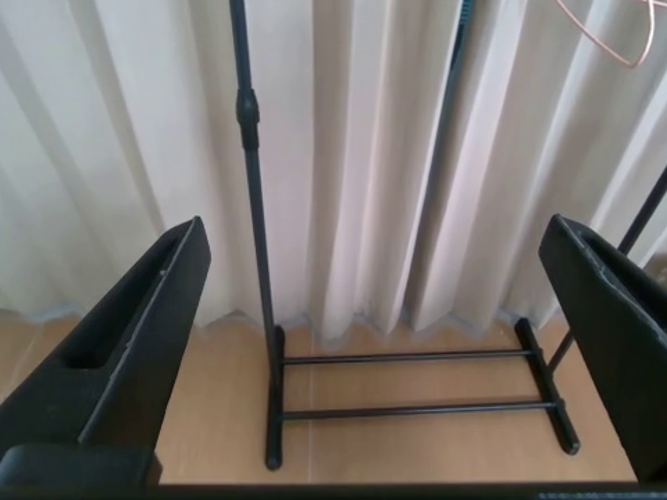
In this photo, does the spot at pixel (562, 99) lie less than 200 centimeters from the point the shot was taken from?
yes

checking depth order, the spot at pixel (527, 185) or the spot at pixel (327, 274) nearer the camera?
the spot at pixel (527, 185)

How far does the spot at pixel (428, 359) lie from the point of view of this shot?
about 134.0 centimeters

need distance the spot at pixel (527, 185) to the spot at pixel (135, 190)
about 88.8 centimeters

